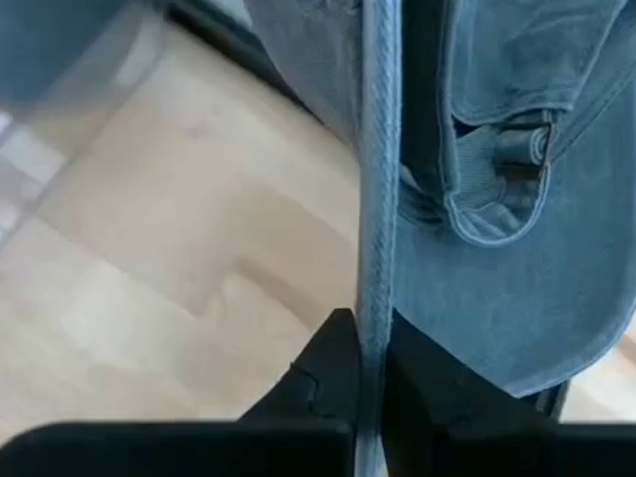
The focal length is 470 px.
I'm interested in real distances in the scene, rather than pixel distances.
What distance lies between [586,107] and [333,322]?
0.402 feet

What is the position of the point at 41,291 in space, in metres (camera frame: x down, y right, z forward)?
(0.029, -0.152, 0.249)

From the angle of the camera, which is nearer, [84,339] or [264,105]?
[84,339]

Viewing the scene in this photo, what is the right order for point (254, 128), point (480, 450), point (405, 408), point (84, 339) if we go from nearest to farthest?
1. point (480, 450)
2. point (405, 408)
3. point (84, 339)
4. point (254, 128)

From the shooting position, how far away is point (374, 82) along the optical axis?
77 millimetres

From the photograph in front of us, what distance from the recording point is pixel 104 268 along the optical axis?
26.2cm

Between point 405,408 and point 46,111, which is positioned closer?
point 405,408

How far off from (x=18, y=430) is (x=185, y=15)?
0.272 meters

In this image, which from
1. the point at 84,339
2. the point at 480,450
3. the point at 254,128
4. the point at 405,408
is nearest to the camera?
the point at 480,450

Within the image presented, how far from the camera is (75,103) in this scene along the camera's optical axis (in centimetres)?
28.7

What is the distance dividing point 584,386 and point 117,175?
1.122ft

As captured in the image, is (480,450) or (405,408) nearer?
(480,450)

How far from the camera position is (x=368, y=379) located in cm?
8.2

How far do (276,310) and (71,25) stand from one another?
0.227m

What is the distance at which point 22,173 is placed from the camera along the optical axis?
26.6 centimetres

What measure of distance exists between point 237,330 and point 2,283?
129 millimetres

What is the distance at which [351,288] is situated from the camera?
0.301 metres

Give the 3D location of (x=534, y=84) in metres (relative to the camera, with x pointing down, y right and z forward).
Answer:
(-0.050, 0.070, 0.149)

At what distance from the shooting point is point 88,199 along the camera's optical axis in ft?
0.892

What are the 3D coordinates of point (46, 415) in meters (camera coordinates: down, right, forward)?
(0.092, -0.140, 0.233)

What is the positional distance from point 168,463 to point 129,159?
0.925ft

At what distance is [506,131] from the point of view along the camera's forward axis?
0.506 feet

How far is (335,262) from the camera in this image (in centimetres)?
30.3
